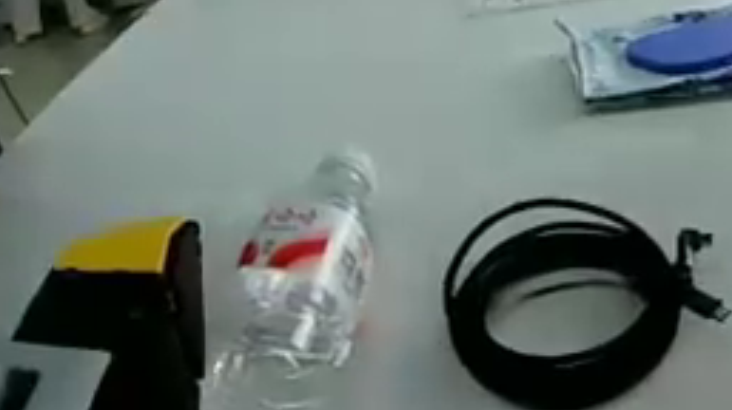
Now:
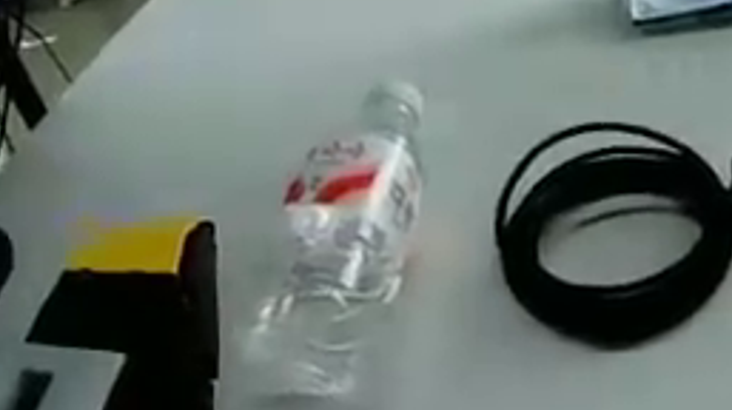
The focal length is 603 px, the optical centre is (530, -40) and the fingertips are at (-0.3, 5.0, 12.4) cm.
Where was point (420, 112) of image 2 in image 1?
[372, 182]
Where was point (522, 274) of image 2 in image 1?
[471, 343]
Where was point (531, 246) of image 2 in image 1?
[479, 316]
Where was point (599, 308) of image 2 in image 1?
[547, 377]
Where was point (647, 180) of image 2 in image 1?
[594, 255]
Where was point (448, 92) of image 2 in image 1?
[400, 162]
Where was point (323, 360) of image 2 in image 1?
out of view
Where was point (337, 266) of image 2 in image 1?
[289, 328]
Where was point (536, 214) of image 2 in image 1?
[484, 286]
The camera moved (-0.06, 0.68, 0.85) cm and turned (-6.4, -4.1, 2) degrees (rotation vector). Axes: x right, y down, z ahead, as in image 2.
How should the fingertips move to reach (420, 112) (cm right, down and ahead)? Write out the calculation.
Match in image 1: (372, 182)
Lens distortion: too large to triangulate
Estimated depth ≈ 32.0 cm
Right of the camera ≈ -6.0 cm
Down from the camera ≈ 8.4 cm
Offset = (right, down, depth) - fingertips = (-6.0, 8.4, 32.0) - (-0.3, 5.0, 12.4) = (-5.7, 3.4, 19.6) cm
If I closed now, would that point be between the fingertips? no
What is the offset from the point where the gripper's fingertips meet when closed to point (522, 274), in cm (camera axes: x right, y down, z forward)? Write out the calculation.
Match in image 1: (471, 343)
Lens distortion: too large to triangulate
Estimated depth ≈ 22.6 cm
Right of the camera ≈ -0.3 cm
Down from the camera ≈ 13.1 cm
Offset = (right, down, depth) - fingertips = (-0.3, 13.1, 22.6) - (-0.3, 5.0, 12.4) = (0.0, 8.1, 10.2) cm
If I closed now, would that point be between the fingertips? no
